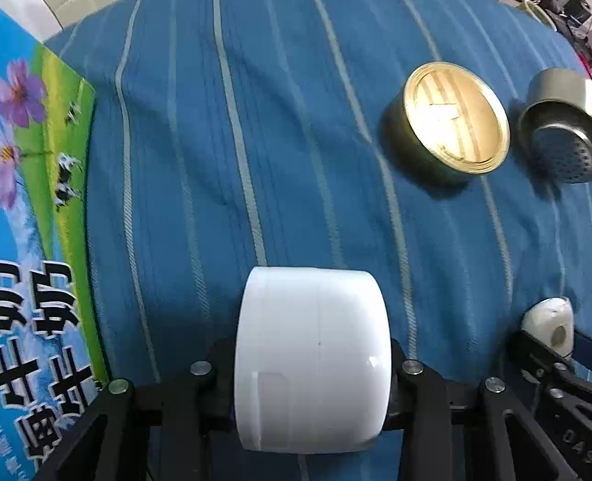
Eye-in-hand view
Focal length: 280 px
> Guess how far the spot at pixel column 390, row 63 is from the lens. In centimeters, please. Answer in a sentence.
The spot at pixel column 390, row 63 lies at roughly 14.4 cm from the camera.
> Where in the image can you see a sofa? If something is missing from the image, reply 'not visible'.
not visible
> Next, the distance between the spot at pixel column 126, row 121 and the spot at pixel column 490, row 128. In centimeters, please. Answer in a sentence.
Between the spot at pixel column 126, row 121 and the spot at pixel column 490, row 128, the distance is 21.2 cm.
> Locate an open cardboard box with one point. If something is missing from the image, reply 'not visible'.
not visible
> Point to the blue striped cloth, then give the depth in centimeters. If something is missing from the image, reply 'not visible'.
column 255, row 109, 14.0 cm
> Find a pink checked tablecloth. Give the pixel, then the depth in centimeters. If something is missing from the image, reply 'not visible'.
not visible
> Where in the image do you see a gold round tin, and how far from the camera (in centimeters)? If something is missing from the image, reply 'not visible'.
column 454, row 120, 12.0 cm
